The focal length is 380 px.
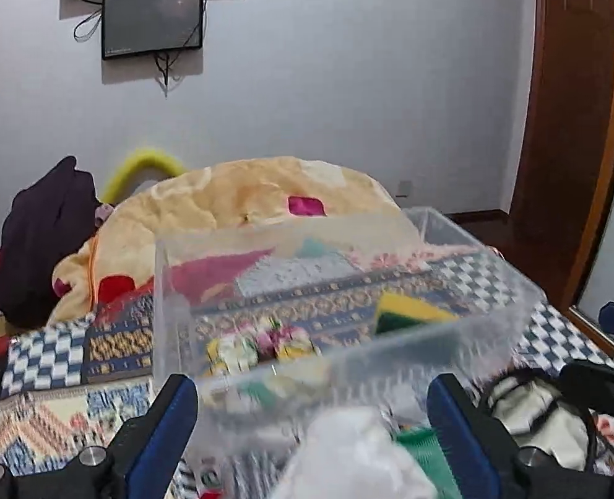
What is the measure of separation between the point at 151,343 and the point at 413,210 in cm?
26.8

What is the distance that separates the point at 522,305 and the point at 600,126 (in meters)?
2.05

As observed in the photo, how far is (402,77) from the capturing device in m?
1.73

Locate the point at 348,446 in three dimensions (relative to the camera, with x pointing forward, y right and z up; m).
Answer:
(0.159, 0.019, -0.091)

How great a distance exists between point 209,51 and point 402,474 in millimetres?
1596

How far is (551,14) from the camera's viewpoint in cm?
161.9

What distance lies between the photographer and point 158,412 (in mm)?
86

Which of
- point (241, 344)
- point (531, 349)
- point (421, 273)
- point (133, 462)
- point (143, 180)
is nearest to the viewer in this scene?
point (133, 462)

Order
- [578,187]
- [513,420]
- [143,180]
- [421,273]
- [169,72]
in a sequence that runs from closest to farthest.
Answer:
[513,420] → [421,273] → [169,72] → [143,180] → [578,187]

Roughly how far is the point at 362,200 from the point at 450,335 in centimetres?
73.6

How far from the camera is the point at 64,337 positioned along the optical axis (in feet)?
0.95

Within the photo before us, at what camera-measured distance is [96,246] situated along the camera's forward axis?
0.71m

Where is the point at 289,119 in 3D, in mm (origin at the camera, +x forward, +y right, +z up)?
(1633, -77, 580)

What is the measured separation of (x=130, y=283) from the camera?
615 mm

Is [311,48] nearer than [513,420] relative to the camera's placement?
No

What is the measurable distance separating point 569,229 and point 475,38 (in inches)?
48.07

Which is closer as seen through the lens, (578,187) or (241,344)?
(241,344)

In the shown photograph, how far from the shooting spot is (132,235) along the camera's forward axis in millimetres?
740

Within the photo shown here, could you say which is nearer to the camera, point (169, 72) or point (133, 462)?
point (133, 462)

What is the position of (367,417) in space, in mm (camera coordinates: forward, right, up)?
(181, 31, -86)

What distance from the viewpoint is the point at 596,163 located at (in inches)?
62.61

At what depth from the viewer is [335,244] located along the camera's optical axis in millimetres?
351

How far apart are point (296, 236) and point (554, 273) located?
2.07 metres
